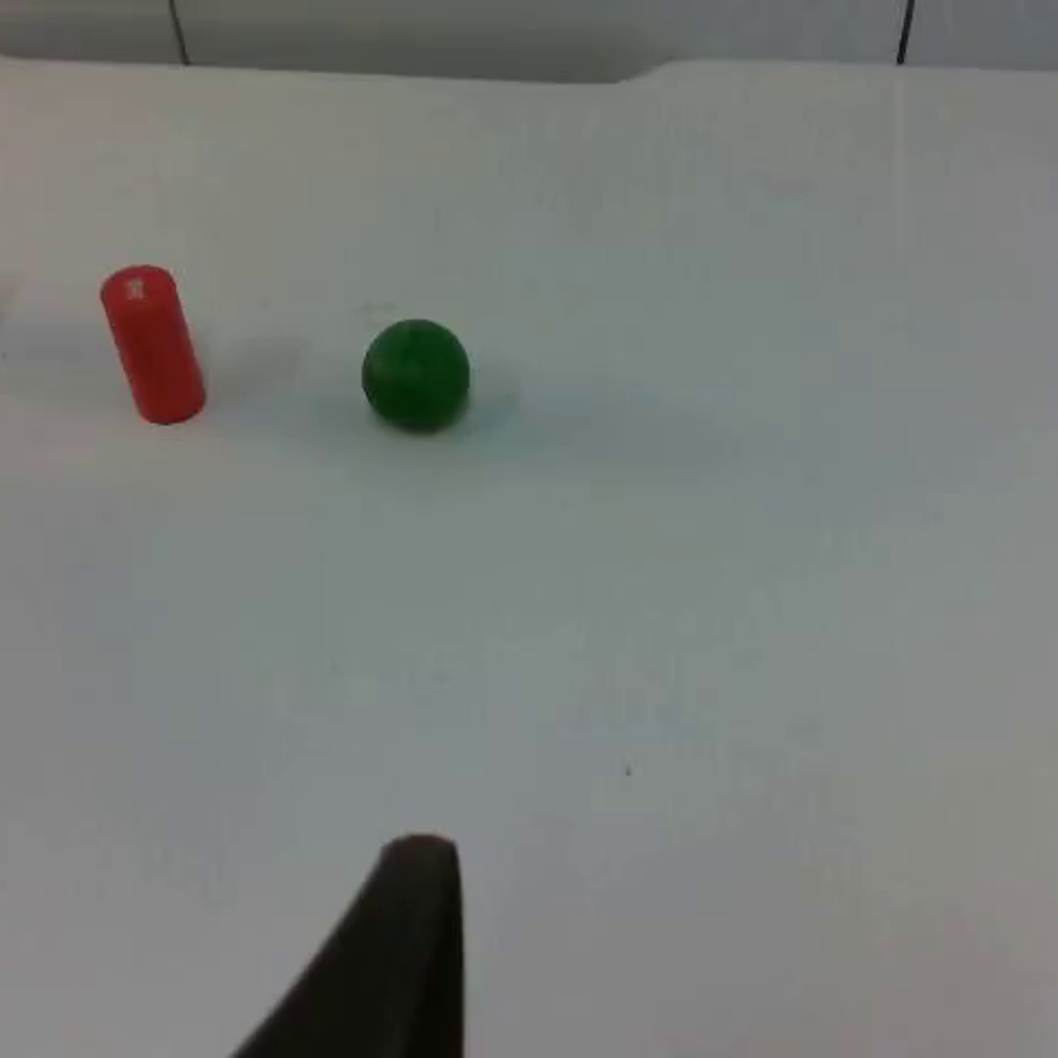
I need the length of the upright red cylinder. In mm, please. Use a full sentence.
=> Measured end to end, the upright red cylinder is approximately 66 millimetres.
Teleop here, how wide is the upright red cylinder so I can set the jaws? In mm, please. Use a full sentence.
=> The span of the upright red cylinder from edge to edge is 29 millimetres.
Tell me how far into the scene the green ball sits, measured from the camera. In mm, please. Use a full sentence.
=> The green ball has a depth from the camera of 529 millimetres.
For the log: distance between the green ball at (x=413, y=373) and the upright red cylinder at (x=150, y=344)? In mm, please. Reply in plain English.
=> Straight-line distance, the green ball to the upright red cylinder: 103 millimetres.
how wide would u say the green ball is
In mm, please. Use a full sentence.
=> The span of the green ball from edge to edge is 43 millimetres.
